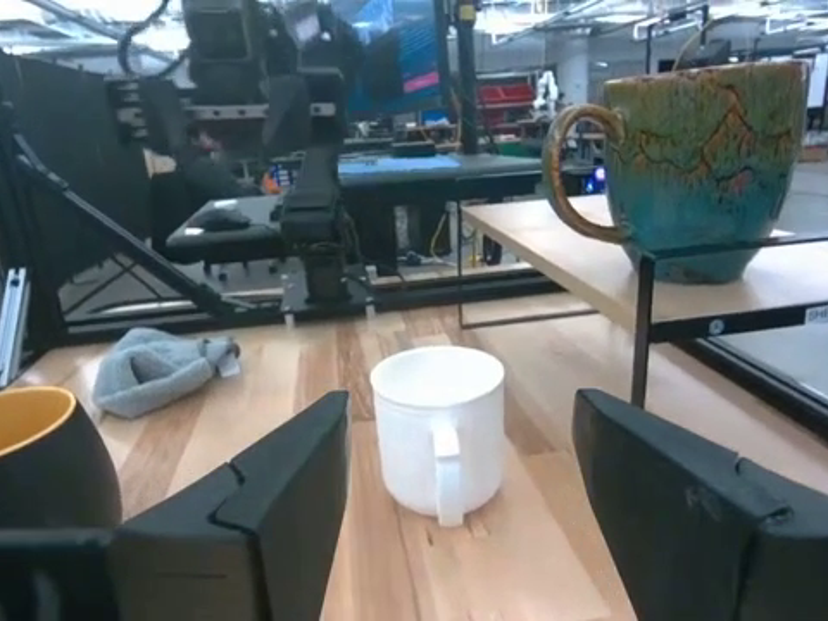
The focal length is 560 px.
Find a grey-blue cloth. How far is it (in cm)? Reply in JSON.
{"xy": [159, 364], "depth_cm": 55.2}
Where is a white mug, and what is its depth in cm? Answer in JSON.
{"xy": [435, 382], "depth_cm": 40.3}
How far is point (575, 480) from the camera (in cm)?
39.8
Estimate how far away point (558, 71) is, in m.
4.365
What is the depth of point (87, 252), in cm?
77.9
